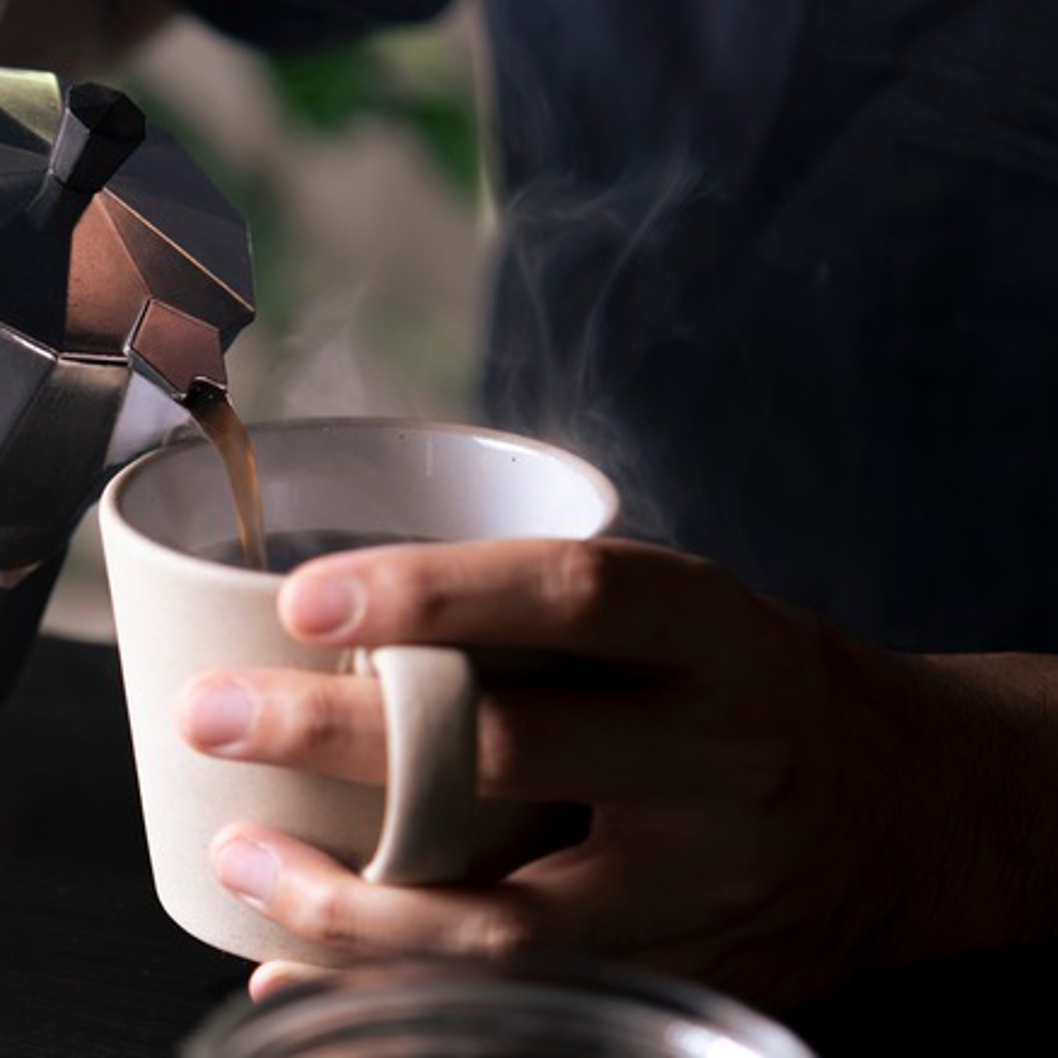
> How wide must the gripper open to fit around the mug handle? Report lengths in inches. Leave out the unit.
0.6
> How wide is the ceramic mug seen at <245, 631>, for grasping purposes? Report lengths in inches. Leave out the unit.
3.5
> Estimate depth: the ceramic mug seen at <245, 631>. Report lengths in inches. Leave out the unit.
23.2
